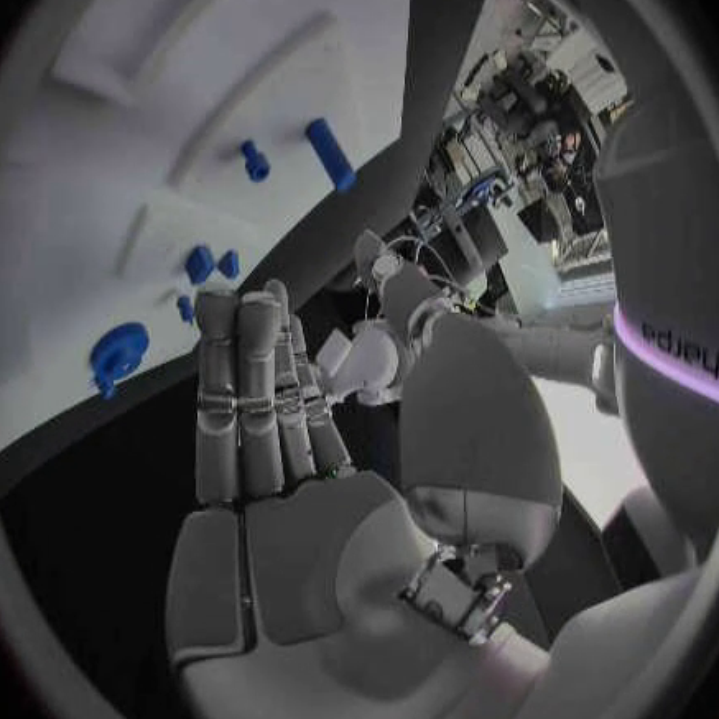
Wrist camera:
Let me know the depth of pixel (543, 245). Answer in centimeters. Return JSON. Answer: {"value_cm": 246.0}
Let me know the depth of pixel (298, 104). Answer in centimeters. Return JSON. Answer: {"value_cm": 9.2}
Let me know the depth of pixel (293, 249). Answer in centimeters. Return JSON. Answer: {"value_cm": 29.1}
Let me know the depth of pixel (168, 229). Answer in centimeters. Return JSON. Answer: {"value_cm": 9.9}
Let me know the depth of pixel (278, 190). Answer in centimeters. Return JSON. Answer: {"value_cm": 15.4}
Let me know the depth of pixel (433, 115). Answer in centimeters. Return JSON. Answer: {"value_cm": 18.4}
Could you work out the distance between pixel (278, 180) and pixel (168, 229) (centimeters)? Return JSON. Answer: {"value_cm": 8.7}
